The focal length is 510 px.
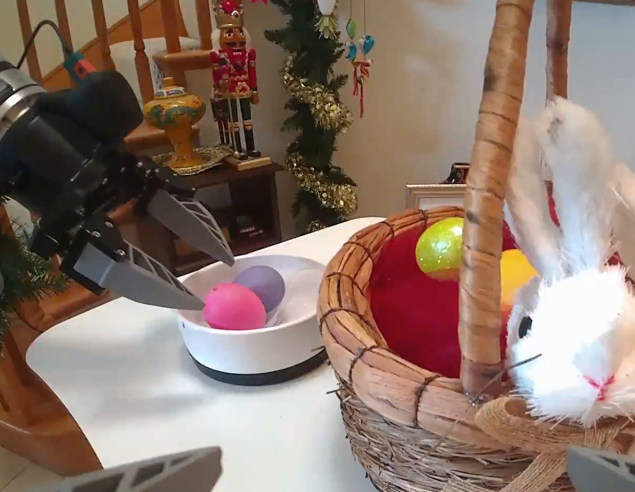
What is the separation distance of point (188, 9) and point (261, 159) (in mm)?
557

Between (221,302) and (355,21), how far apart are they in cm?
142.0

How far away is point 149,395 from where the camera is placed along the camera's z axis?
386 millimetres

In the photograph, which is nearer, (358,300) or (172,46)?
(358,300)

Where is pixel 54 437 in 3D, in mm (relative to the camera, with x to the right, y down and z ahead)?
(-700, 486, 1308)

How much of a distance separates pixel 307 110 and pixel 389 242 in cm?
133.0

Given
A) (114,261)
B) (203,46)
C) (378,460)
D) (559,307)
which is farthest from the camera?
(203,46)

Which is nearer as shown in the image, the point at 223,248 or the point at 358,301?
the point at 358,301

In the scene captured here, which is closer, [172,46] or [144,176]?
[144,176]

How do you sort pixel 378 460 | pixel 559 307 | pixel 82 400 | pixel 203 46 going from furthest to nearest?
pixel 203 46 → pixel 82 400 → pixel 378 460 → pixel 559 307

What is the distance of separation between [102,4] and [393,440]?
1.904m

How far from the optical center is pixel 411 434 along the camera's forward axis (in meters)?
0.208

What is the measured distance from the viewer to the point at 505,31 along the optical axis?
16.7 cm

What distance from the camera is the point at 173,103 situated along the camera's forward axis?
1.469 metres

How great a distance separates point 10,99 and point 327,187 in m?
1.331

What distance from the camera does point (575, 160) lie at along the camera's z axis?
148 millimetres

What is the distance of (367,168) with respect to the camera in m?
1.786

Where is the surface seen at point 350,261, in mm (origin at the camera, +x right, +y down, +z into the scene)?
(17, 7, 288)

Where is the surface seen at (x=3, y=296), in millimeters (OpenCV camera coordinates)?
(-706, 103, 1152)

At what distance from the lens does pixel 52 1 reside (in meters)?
1.724

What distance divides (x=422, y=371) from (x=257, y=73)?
1571 mm

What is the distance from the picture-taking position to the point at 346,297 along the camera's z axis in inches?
9.99

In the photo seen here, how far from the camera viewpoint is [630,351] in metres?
0.133
